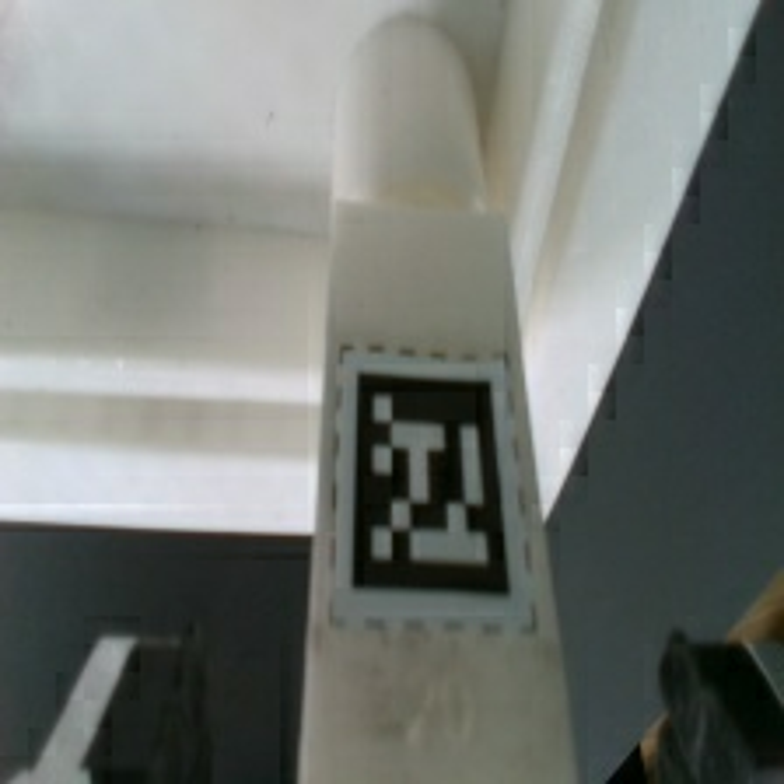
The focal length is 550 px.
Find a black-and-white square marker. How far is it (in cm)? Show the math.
Pixel: (428, 512)
Edge pixels: (336, 486), (515, 490)
Size in pixels = sqrt((515 - 336)^2 + (490 - 486)^2) = 179 px
Actual size: about 2.5 cm
Distance from the camera = focal length * actual size / size in pixels = 550 * 2.5 / 179 = 7.7 cm
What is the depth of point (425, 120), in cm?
10.8
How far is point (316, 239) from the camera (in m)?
0.140
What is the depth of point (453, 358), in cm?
8.5
